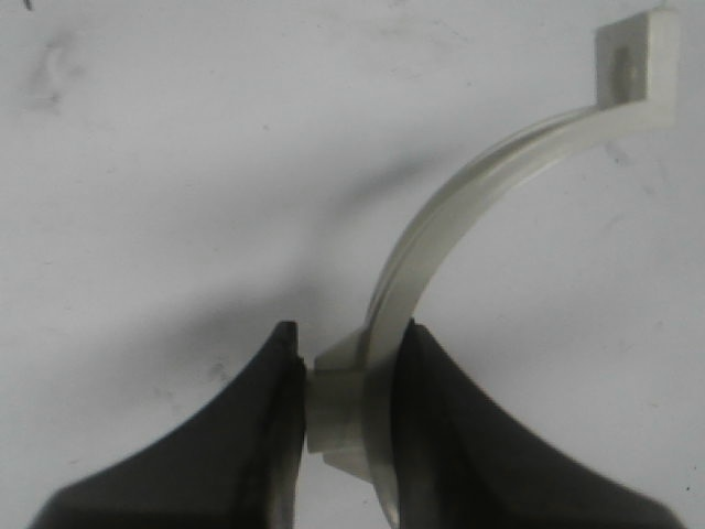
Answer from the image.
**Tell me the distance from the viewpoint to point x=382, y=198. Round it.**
Around 21 centimeters

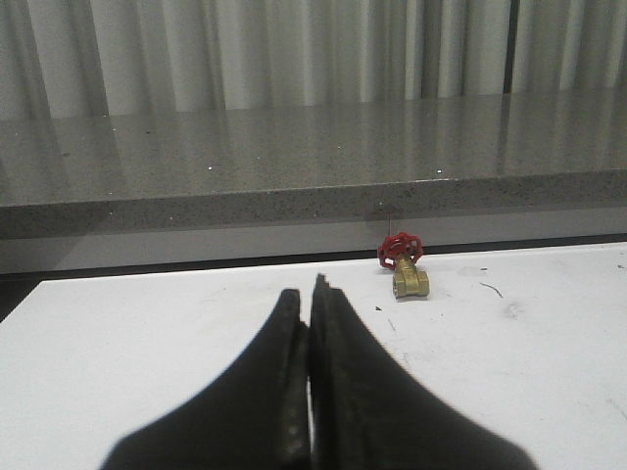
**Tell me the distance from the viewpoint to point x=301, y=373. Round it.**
Around 9 centimeters

